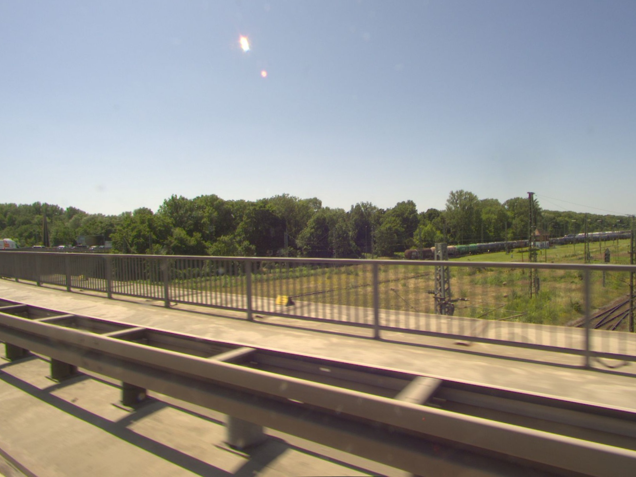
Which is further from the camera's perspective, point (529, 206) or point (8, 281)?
point (529, 206)

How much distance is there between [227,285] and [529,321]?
39179 mm

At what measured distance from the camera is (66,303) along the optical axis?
28.6ft

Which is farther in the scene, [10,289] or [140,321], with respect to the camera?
[10,289]

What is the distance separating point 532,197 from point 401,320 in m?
25.1

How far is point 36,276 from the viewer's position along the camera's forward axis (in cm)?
1265

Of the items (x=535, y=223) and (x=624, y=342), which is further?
(x=535, y=223)

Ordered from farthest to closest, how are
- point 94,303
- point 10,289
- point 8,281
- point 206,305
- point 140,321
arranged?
point 8,281, point 10,289, point 94,303, point 206,305, point 140,321

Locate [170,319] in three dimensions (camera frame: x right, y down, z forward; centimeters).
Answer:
(-248, 132, 673)

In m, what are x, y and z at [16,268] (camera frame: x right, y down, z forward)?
(-10.38, 1.01, 14.14)

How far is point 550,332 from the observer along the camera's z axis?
115ft

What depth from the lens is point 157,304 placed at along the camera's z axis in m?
8.09

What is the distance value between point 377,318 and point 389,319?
4.49 feet

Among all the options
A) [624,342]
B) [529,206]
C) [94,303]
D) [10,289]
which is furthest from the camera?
[529,206]

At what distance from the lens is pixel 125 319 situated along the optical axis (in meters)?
6.85

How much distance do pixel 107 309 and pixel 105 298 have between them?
1.54m

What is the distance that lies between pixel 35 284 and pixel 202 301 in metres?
7.24

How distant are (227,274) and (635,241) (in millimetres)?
34420

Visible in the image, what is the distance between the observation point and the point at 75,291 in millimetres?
10535

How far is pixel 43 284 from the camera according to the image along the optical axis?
12.4 meters

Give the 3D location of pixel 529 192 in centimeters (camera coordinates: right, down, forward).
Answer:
(2773, -586, 4968)

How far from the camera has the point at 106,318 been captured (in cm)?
698

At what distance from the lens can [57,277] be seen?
11.4 meters
